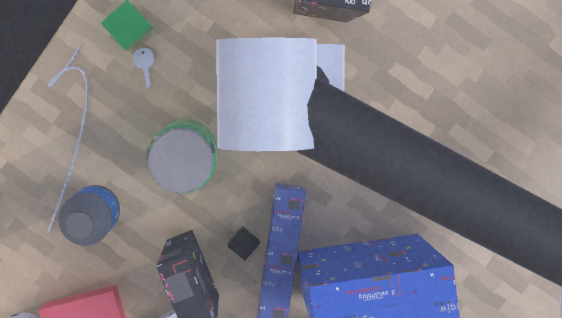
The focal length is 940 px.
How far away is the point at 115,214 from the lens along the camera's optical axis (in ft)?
3.796

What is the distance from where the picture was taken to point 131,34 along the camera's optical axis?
1.144 metres

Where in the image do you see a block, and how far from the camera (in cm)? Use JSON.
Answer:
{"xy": [82, 315], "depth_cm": 117.8}

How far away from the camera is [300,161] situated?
3.975 ft

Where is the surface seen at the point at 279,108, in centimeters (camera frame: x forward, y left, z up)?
(82.8, 0.1, 4.4)

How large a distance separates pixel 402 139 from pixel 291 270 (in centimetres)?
35.0

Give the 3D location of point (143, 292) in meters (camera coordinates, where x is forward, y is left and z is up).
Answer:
(1.217, 0.178, -0.173)

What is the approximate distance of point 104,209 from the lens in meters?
1.109

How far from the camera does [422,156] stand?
0.884 meters

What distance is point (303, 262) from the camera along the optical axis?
1146mm

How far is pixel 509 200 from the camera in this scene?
914 mm

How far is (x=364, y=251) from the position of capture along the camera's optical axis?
3.808 feet
